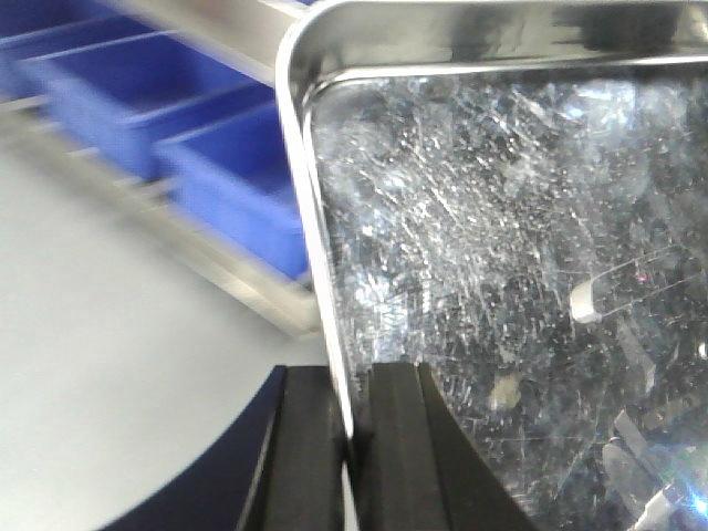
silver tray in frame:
Yes.
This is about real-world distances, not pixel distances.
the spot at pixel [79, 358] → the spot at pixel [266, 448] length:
132.1 cm.
